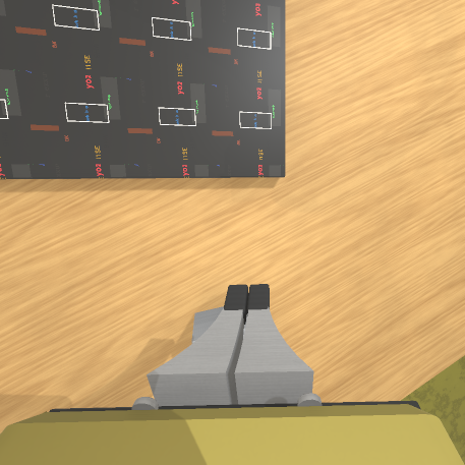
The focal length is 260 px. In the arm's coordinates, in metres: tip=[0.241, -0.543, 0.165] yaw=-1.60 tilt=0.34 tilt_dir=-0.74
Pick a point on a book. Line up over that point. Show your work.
Book: pixel (115, 77)
Where the gripper would land: (230, 236)
Offset right in the picture ~ -0.066 m
Offset up in the picture ~ 0.110 m
Picture right, in the arm's axes = (cos(yaw), sin(yaw)) = (cos(-1.60), sin(-1.60)) = (-0.029, -1.000)
Picture up, in the arm's axes = (-sin(yaw), cos(yaw)) = (1.000, -0.029)
Move = offset right * picture right + offset up * picture up = -0.066 * (-0.029, -1.000) + 0.110 * (1.000, -0.029) = (0.112, 0.063) m
Target = tip + move = (0.241, -0.543) + (0.112, 0.063) = (0.353, -0.480) m
Distance to move = sqrt(0.112**2 + 0.063**2) = 0.129 m
Lined up before the move (within 0.02 m)? 0.129 >= 0.02, so no
